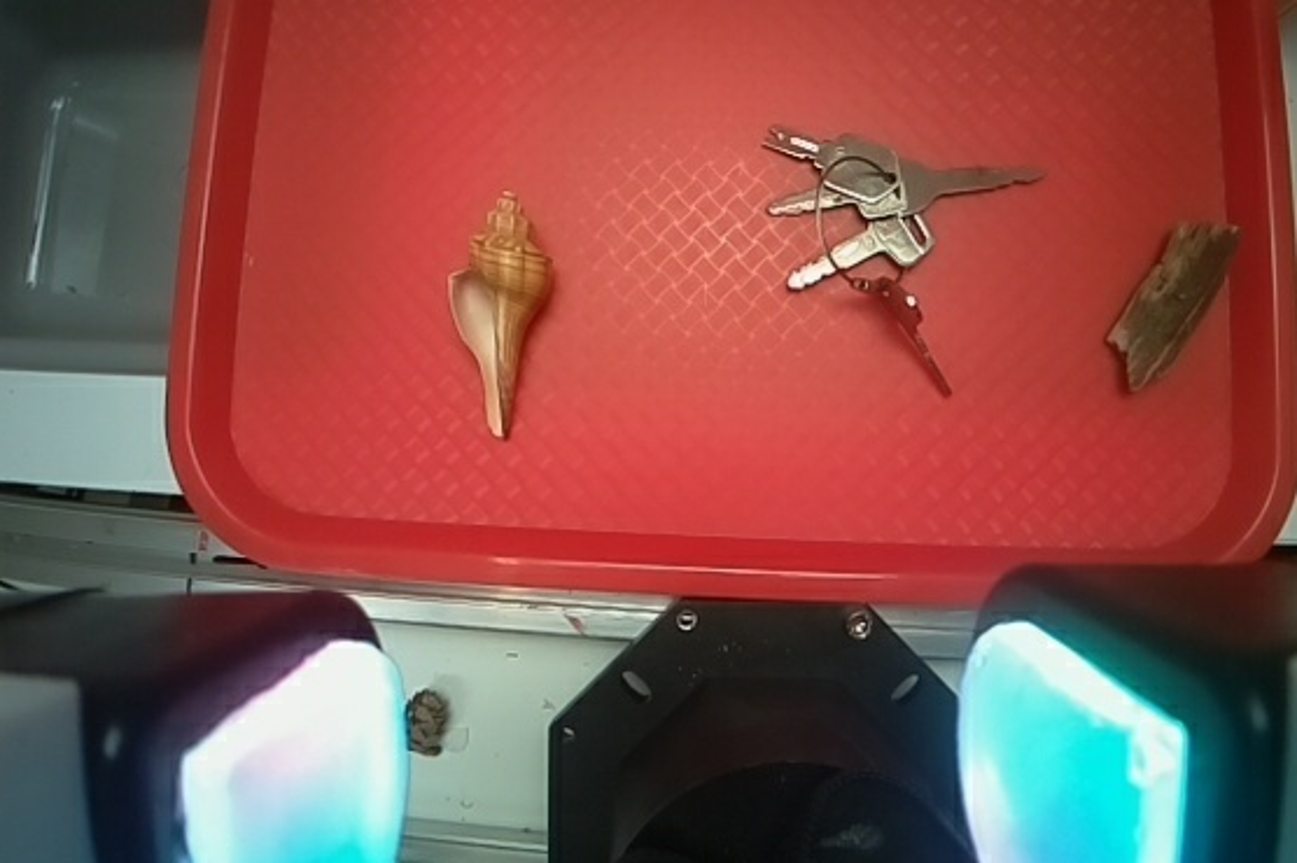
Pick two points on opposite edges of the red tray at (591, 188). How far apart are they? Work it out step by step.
True span: about 41.5 cm
Endpoints: (189, 174), (1291, 215)
Span in the image = sqrt((1291 - 189)^2 + (215 - 174)^2) = 1103 px
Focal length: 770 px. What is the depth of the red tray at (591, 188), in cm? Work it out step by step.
Distance from the camera = focal length * true span / span in the image = 770 * 41.5 / 1103 = 29.0 cm
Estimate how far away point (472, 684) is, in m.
0.285
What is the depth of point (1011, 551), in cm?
27.6
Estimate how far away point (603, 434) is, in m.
0.288
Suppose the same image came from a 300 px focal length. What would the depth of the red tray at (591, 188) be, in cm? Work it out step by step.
Distance from the camera = focal length * true span / span in the image = 300 * 41.5 / 1103 = 11.3 cm
